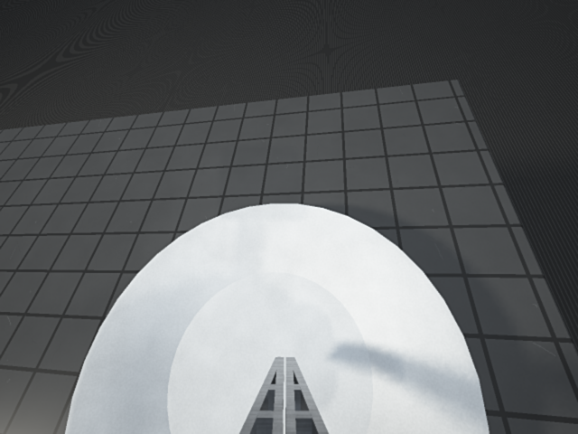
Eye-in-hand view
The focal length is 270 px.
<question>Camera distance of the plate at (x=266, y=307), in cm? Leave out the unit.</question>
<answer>16.5</answer>
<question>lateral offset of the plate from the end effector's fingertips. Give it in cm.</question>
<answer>1.1 to the left</answer>
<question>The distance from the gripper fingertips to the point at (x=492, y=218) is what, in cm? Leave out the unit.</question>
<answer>15.7</answer>
